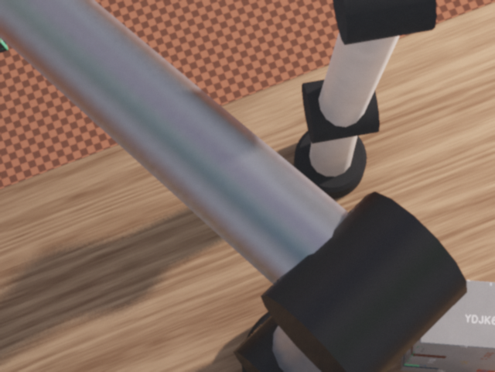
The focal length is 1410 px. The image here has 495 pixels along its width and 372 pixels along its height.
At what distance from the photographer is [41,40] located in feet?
3.571

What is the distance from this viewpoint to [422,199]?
1.473 m

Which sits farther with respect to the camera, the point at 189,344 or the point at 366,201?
the point at 189,344

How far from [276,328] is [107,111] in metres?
0.316

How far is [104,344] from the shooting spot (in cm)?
143.1

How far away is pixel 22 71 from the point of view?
251.9 cm

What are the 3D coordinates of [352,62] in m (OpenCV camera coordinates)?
(0.080, -0.094, 1.067)

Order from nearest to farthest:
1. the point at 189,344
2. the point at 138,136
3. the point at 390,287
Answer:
the point at 390,287 → the point at 138,136 → the point at 189,344

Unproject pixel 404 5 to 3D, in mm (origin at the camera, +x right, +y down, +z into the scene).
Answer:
(105, -120, 939)

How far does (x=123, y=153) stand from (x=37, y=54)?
1.307 feet

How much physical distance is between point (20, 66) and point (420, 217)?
1.232 meters

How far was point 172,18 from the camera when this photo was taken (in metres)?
2.546

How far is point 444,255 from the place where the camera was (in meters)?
0.920

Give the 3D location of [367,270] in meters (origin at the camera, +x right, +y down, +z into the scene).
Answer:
(0.078, 0.055, 0.912)

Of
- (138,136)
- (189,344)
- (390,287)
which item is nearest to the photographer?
(390,287)

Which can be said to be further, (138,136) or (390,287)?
(138,136)

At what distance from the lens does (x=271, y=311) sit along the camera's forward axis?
0.966m

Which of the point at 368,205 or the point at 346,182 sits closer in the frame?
the point at 368,205

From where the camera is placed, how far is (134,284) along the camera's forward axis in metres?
1.448

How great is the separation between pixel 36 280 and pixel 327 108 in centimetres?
39.1

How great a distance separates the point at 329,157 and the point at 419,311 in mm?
474

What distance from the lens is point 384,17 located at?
3.091 ft

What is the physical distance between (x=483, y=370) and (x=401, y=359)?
8.5 centimetres
